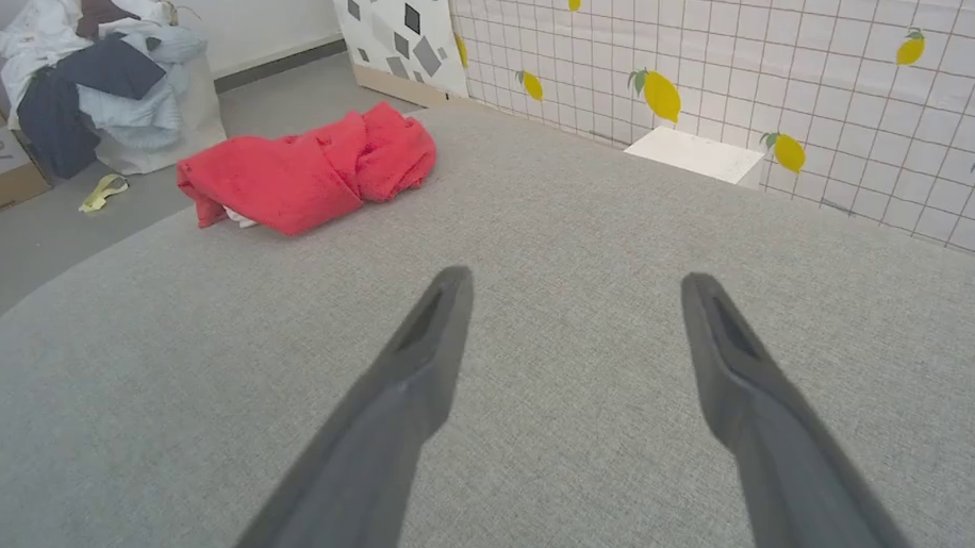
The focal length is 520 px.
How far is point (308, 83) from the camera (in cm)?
184.3
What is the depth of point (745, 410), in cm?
7.9
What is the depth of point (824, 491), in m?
0.06
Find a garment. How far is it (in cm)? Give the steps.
Pixel: (295, 180)
Endpoints: (195, 202), (434, 146)
Size in the image = √((434 - 195)² + (202 - 146)²) = 245 px
True size ≈ 20.4 cm
Distance = focal length × true size / size in the image = 520 × 20.4 / 245 = 43.3 cm
